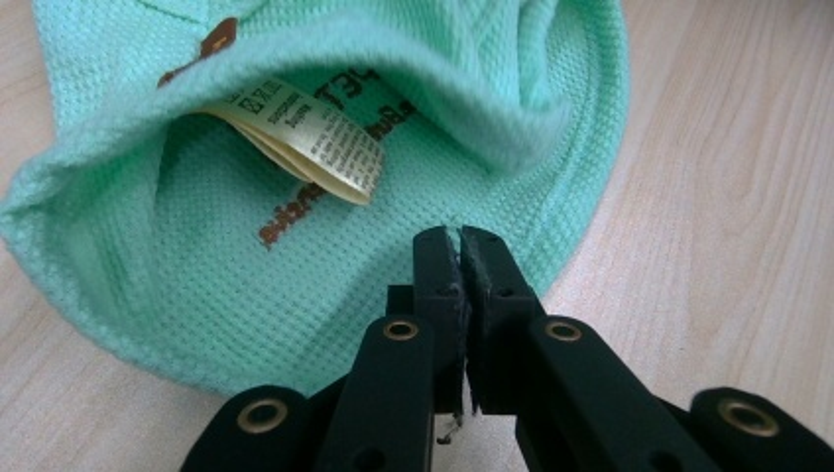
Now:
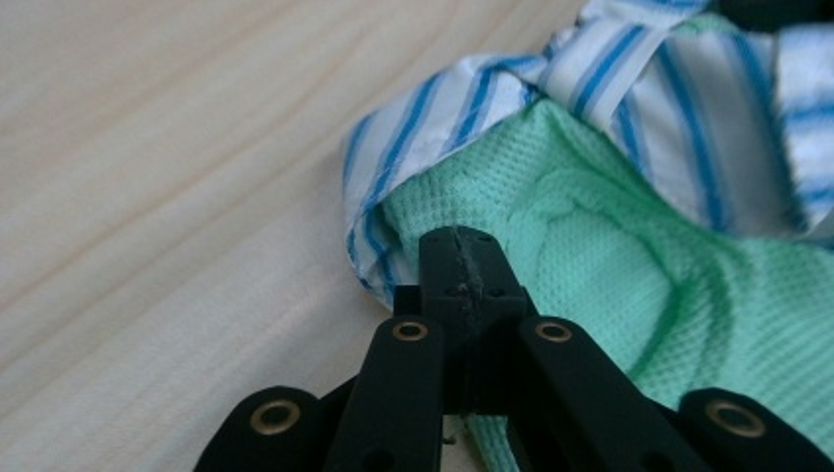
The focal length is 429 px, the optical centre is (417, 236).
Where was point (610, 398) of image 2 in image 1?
on the gripper
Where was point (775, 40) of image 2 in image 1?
moved
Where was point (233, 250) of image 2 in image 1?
out of view
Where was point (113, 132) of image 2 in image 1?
out of view
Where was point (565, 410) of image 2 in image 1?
on the gripper
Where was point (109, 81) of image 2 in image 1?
out of view
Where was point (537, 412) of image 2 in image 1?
on the gripper
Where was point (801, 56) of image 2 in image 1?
moved
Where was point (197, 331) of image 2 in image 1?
out of view
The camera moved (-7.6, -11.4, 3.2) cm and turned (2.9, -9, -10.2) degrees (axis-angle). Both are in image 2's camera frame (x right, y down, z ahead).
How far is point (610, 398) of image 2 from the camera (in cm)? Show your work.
Same point in image 1: it moves with the camera, so can't triangulate
Estimated depth ≈ 5.5 cm
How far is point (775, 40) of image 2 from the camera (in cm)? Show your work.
Same point in image 1: it moved, so can't triangulate
Estimated depth ≈ 8.5 cm
